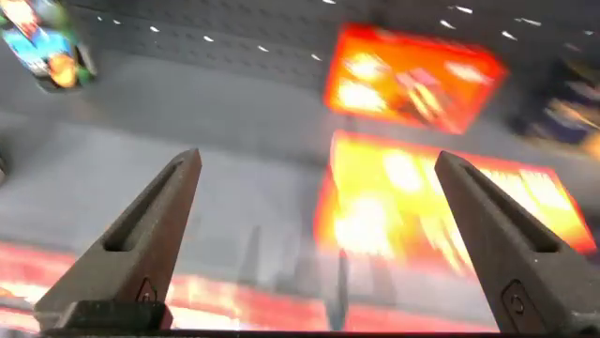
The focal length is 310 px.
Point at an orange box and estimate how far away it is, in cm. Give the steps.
Location: (409, 80)
Endpoints: (331, 64), (489, 95)
Size in the image = sqrt((489 - 331)^2 + (95 - 64)^2) = 161 px
Actual size ≈ 20.9 cm
Depth = focal length * actual size / size in the image = 310 * 20.9 / 161 = 40.2 cm
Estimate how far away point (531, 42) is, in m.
0.385
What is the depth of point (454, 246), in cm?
25.8
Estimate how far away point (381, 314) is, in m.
0.261
